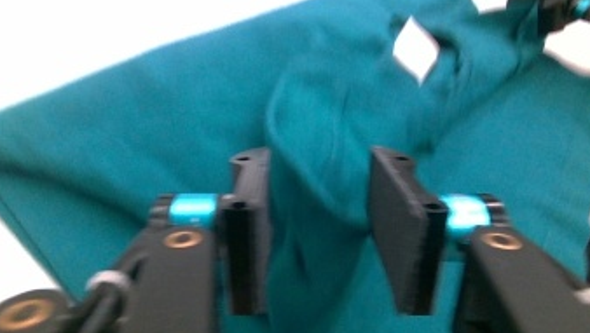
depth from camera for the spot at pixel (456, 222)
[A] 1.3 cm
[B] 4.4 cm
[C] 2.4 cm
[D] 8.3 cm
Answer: [D] 8.3 cm
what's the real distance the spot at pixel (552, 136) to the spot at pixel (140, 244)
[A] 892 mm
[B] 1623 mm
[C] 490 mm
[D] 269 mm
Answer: [D] 269 mm
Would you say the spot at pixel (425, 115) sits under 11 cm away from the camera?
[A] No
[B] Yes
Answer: [A] No
